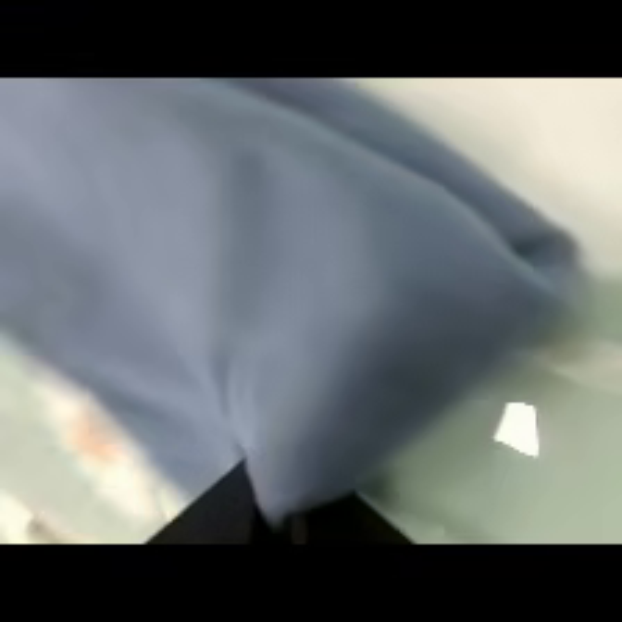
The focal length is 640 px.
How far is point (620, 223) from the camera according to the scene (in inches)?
5.01

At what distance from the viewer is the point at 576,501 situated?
167 mm

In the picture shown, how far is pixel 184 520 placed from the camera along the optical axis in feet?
0.462

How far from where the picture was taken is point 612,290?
0.136 metres

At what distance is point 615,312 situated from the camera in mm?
137

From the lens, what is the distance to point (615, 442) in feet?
0.498

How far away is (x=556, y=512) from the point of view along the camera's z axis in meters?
0.172
